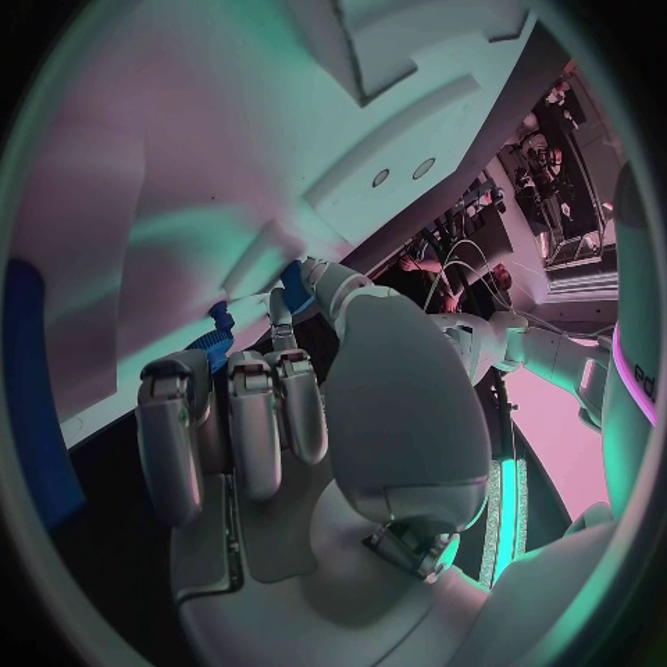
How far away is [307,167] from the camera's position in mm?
71

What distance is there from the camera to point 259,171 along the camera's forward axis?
58 millimetres

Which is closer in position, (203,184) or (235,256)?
(203,184)

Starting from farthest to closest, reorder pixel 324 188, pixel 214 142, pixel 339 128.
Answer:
pixel 324 188 → pixel 339 128 → pixel 214 142

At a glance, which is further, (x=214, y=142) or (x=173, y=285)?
(x=173, y=285)

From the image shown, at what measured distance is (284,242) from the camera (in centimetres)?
10.3

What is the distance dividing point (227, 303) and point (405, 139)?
0.476ft

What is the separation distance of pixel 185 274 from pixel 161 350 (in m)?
0.070

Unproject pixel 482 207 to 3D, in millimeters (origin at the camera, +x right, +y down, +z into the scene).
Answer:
(1119, -726, 968)

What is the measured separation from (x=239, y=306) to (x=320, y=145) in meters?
0.124

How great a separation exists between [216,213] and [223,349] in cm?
13.1

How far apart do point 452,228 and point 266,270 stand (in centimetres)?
70.9

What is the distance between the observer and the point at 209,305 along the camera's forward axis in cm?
11.3

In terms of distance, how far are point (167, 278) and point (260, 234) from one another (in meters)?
0.049

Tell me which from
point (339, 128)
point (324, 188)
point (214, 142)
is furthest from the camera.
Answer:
point (324, 188)

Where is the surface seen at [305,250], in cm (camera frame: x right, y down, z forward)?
(-1.7, -4.9, 13.4)

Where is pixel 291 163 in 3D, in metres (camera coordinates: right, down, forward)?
(-0.015, -0.055, 0.063)

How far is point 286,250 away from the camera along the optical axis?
114mm

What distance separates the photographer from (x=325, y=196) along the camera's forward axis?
0.089 m

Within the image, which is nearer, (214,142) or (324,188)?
(214,142)

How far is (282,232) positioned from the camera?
0.098 metres

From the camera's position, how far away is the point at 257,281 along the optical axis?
12.0 centimetres

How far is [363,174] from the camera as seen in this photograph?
87 millimetres
